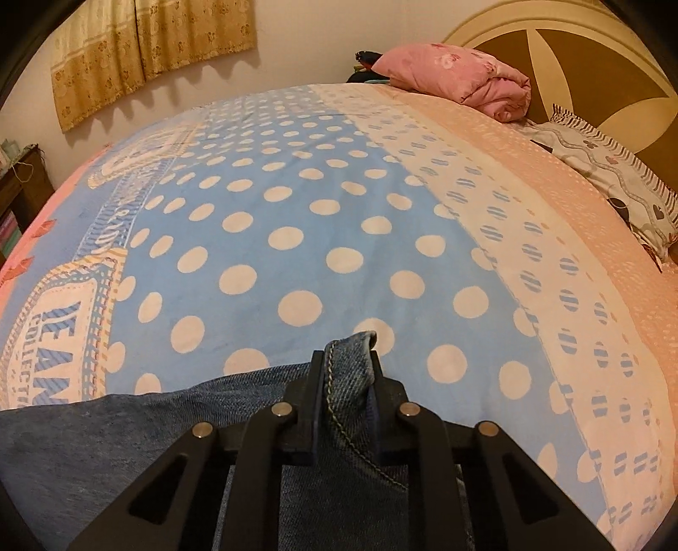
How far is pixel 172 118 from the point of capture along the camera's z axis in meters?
0.640

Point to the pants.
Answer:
(349, 381)

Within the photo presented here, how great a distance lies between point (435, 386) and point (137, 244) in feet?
1.111

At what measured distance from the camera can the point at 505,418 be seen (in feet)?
0.454

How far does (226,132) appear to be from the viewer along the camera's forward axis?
0.467 m

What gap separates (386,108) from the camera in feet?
1.912

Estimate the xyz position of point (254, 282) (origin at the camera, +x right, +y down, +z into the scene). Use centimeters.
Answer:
(-7.2, -0.7, 20.5)

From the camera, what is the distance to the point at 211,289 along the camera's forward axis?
199mm

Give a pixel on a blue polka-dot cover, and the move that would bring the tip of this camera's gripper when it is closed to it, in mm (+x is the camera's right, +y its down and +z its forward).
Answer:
(296, 212), offset (-49, -119, 133)

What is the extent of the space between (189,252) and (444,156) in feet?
1.360

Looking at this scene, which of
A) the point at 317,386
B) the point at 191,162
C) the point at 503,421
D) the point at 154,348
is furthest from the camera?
the point at 191,162

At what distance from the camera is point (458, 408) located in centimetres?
14.6

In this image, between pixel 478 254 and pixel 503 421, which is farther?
pixel 478 254

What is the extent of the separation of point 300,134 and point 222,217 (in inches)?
11.05

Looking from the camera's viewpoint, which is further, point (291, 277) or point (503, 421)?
point (291, 277)

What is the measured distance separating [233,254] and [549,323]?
30.1 cm

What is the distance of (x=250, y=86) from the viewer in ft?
4.145

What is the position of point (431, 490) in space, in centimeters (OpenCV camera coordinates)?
(2.0, 4.4, 4.2)

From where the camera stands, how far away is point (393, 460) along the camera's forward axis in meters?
0.061
